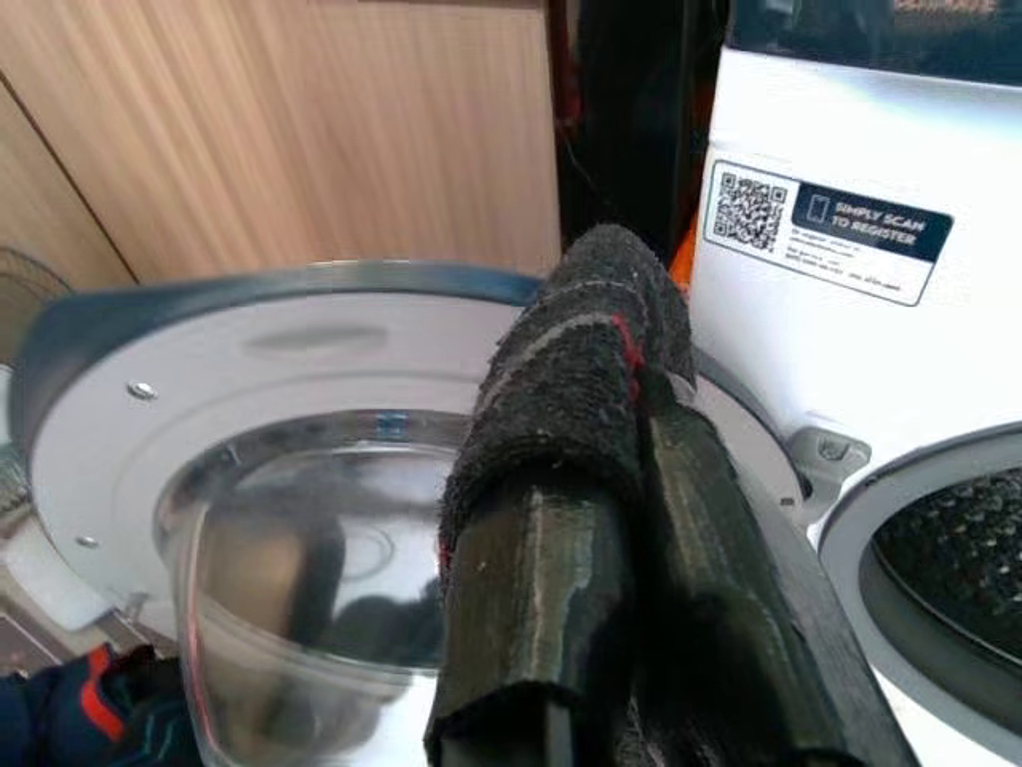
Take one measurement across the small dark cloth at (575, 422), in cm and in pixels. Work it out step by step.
Physical size ≈ 1.8 cm
Endpoints: (484, 380), (638, 452)
Apparent size = √((638 − 484)² + (452 − 380)²) = 170 px
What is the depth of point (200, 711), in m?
0.348
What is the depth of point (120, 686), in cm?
54.4
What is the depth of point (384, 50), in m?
0.503
